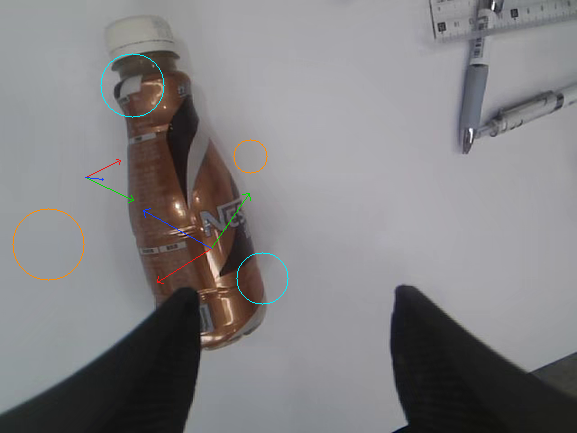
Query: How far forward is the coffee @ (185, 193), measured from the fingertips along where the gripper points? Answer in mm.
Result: roughly 95mm
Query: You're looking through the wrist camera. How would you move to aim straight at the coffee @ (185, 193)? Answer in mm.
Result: left by 52mm and up by 1mm
